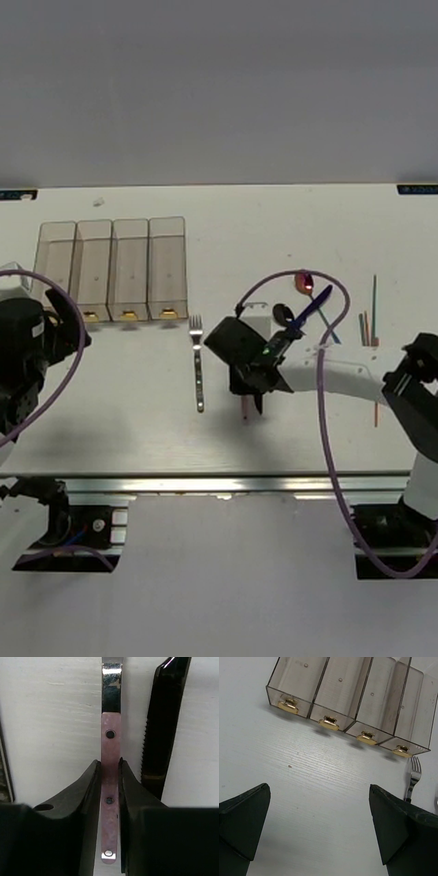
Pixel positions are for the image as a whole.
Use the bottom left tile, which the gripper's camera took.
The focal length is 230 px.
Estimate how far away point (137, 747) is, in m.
0.15
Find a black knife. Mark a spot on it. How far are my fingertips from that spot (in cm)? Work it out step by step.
Where the fingertips would meet: at (110, 766), depth ≈ 14.9 cm
Black knife: at (163, 714), depth ≈ 14.3 cm
Forward = object depth - fingertip depth = 14.3 - 14.9 = -0.6 cm
Right of the fingertips ≈ 3.3 cm
Down from the fingertips ≈ -3.3 cm
Distance = √(forward² + right² + down²) = √((-0.6)² + 3.3² + (-3.3)²) = 4.7 cm
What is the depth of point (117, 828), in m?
0.15
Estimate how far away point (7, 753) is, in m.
0.16
